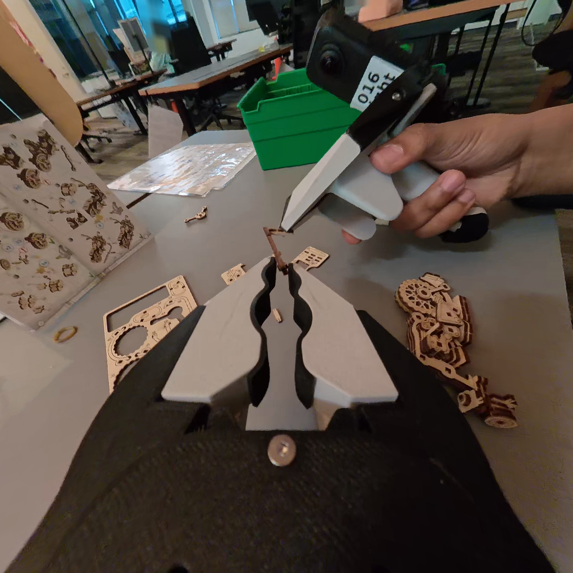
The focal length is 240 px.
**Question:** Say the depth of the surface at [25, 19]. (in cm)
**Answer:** Approx. 364.9 cm

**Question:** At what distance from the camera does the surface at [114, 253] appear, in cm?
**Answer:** Approx. 31.8 cm

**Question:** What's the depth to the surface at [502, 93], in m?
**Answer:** Approx. 2.305 m

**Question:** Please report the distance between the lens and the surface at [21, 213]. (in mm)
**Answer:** Approx. 252 mm

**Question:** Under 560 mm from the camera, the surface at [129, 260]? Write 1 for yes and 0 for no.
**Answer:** 1

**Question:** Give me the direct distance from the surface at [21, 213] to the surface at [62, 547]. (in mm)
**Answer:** Approx. 343 mm

